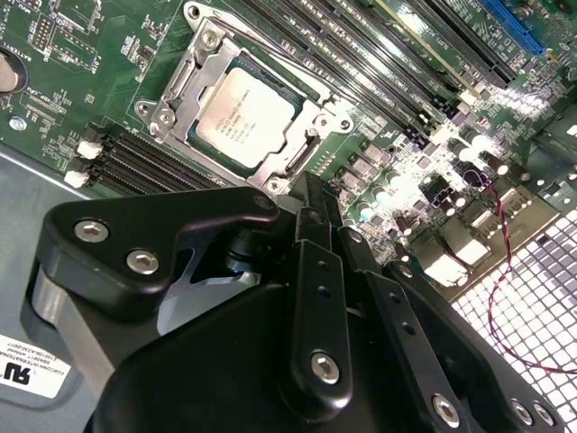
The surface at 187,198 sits 9.6 cm from the camera.
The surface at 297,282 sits 8.3 cm from the camera.
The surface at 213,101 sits 18.2 cm from the camera.
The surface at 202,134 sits 19.0 cm from the camera.
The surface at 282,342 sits 7.0 cm from the camera.
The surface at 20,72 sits 17.6 cm from the camera.
